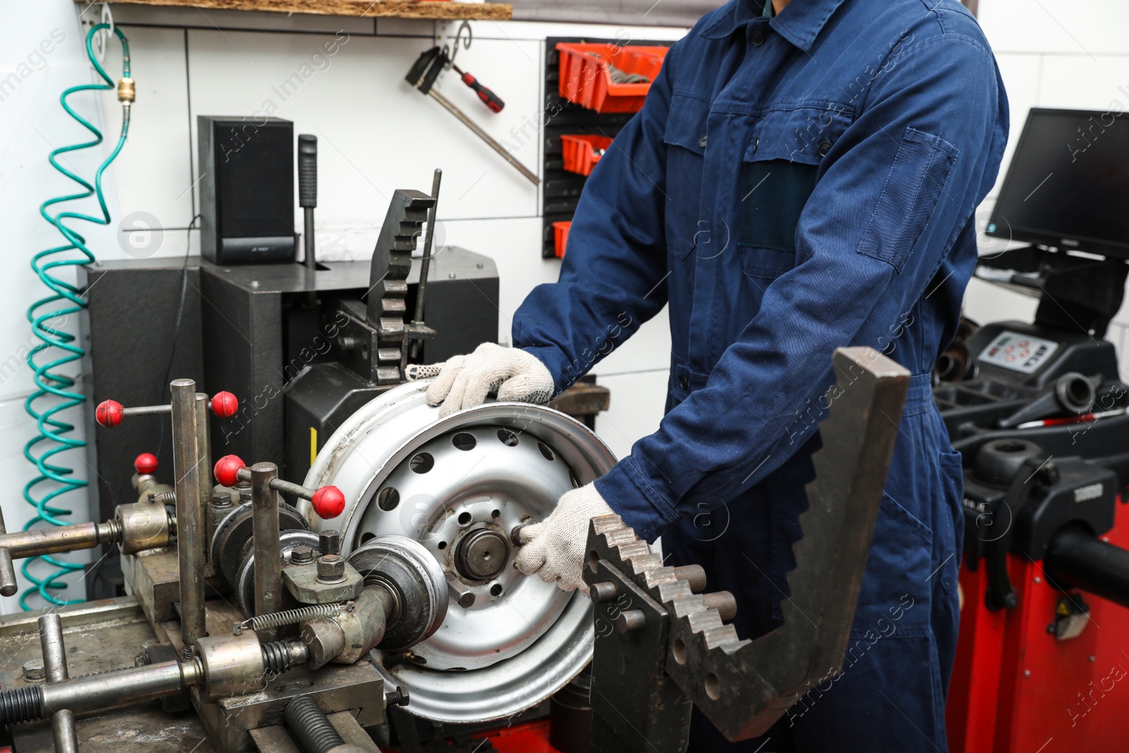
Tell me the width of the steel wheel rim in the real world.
about 41 cm

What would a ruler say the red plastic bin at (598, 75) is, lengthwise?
about 18 cm

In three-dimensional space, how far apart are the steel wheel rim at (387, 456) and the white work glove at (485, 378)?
about 22 cm

